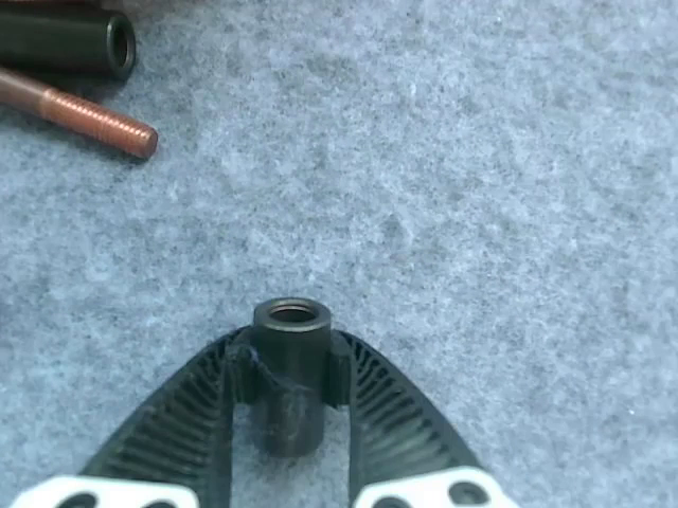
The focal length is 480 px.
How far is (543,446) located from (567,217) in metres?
0.061

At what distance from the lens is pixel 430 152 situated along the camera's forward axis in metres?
0.136

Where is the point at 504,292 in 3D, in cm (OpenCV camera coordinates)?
(4.3, 1.1, 13.0)

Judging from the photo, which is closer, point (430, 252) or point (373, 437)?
point (373, 437)

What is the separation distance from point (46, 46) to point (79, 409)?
0.319 ft

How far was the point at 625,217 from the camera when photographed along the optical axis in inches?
5.22

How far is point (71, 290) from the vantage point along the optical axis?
131 mm

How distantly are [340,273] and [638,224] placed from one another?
83mm

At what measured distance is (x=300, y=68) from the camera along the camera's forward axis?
0.140 m

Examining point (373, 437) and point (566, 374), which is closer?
point (373, 437)

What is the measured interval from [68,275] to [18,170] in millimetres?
35

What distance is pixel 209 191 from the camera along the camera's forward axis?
5.31 inches

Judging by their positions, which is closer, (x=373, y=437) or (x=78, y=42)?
(x=373, y=437)

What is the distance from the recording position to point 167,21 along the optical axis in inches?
5.64

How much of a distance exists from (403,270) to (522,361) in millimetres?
40

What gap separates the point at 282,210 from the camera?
0.439ft

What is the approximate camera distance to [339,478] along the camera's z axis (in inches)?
4.82

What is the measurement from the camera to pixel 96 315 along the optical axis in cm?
13.0

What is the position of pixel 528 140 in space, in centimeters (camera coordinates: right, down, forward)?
(5.2, -3.2, 13.6)

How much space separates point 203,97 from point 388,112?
0.176 feet

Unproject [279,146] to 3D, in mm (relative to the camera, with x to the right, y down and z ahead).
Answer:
(-19, -31, 137)
